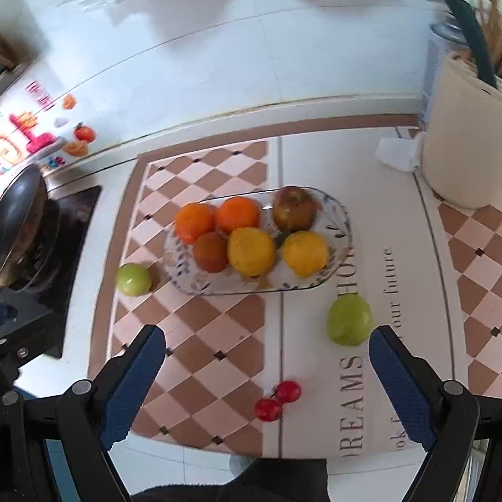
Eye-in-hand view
Scanning the photo bottom row first and moving up, which gets encountered earlier, the small red fruit at [266, 410] or the yellow lemon at [305, 250]? The small red fruit.
If the patterned plate at [333, 221] is the target, which direction of camera turn would worsen the aim, left or right? Left.
